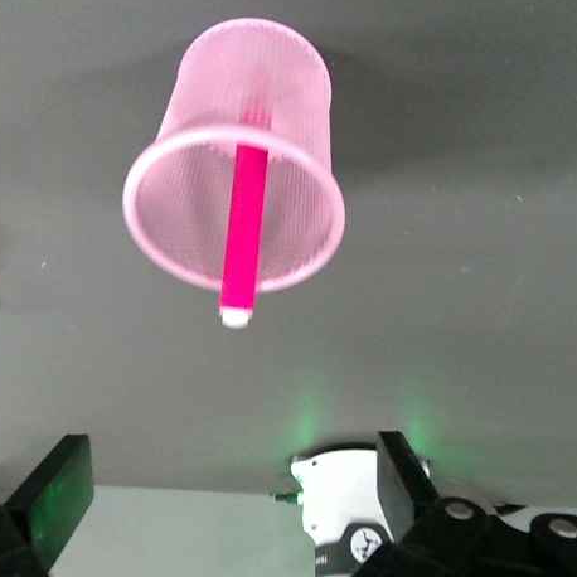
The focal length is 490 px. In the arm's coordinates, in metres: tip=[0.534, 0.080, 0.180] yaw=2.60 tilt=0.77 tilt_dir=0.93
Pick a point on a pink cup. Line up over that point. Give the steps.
Pink cup: at (182, 256)
Spot straight below the gripper: (260, 269)
Error right in the picture ≈ -0.038 m
Error up in the picture ≈ 0.001 m
Picture right, in the arm's axes = (cos(yaw), sin(yaw)) = (cos(2.60), sin(2.60)) = (-0.857, 0.516)
Picture up, in the arm's axes = (-sin(yaw), cos(yaw)) = (-0.516, -0.857)
Move = error right × picture right + error up × picture up = -0.038 × (-0.857, 0.516) + 0.001 × (-0.516, -0.857) = (0.032, -0.020) m
Target = tip + move = (0.534, 0.080) + (0.032, -0.020) = (0.566, 0.060) m
Distance to move = √(0.032² + (-0.020)²) = 0.038 m
Lined up before moving (within 0.02 m)? 0.038 ≥ 0.02, so no
